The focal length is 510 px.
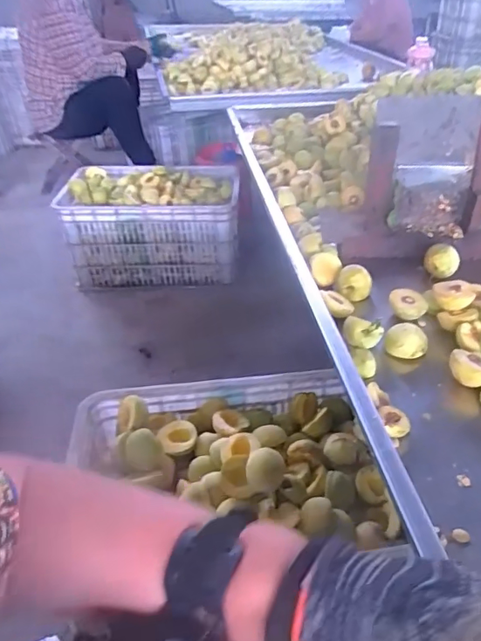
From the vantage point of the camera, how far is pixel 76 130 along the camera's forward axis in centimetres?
224.1

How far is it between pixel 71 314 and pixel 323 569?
1420 millimetres

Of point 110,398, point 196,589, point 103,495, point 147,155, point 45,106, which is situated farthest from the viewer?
point 147,155

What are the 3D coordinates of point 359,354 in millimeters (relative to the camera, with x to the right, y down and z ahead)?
(166, 49, 696)

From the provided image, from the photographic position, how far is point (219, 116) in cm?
208.5

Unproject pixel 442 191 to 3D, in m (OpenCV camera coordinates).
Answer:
(0.375, -0.237, 0.927)

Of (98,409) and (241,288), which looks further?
(241,288)

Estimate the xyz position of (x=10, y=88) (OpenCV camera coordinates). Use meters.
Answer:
(-0.998, -1.015, 2.472)

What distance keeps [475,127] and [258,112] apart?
92.9 cm

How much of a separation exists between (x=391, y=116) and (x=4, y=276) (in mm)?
1292

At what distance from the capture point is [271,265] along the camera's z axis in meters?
1.673

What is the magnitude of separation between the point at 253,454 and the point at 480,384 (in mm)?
314

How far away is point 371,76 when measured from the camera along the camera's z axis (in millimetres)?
2076

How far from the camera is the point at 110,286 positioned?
5.261ft

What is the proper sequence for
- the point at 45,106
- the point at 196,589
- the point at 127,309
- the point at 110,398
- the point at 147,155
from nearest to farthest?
the point at 196,589, the point at 110,398, the point at 127,309, the point at 45,106, the point at 147,155

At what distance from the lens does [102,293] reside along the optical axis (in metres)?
1.613

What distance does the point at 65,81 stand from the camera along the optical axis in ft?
6.459

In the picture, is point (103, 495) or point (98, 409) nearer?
point (103, 495)

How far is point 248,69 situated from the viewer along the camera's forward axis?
1.922 metres

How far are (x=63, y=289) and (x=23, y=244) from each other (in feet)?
1.072

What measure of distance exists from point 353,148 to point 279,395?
2.306 feet

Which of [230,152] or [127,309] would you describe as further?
[230,152]

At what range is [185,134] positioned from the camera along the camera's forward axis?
2127 mm
